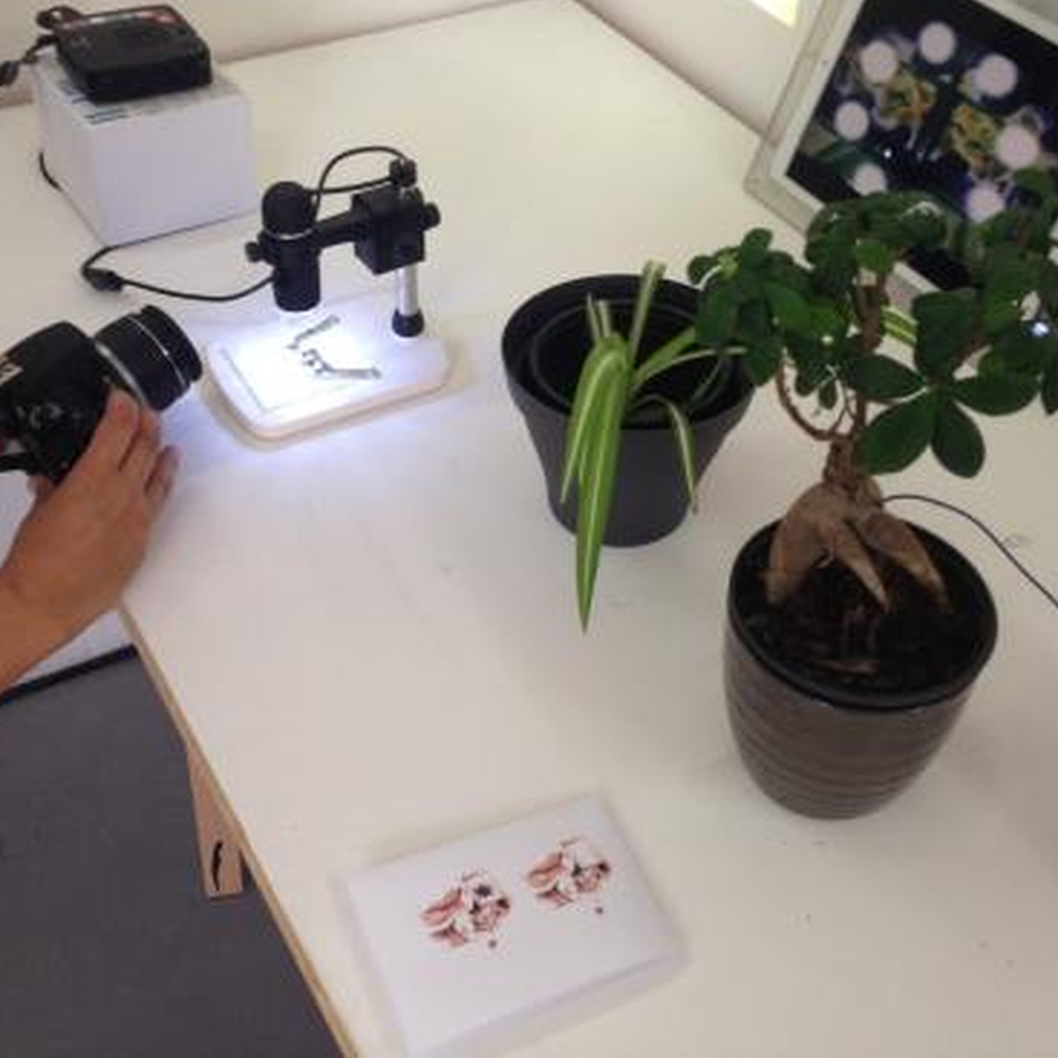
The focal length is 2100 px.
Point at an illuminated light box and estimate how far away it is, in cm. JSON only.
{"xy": [324, 367], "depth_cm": 133.2}
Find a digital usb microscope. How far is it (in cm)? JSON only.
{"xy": [344, 330], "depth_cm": 136.6}
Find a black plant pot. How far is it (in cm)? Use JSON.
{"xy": [837, 719], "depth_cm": 105.1}
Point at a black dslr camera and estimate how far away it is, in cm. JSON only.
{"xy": [73, 384], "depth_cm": 123.1}
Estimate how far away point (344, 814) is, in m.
1.108
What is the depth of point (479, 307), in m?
1.409
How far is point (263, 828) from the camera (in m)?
1.100
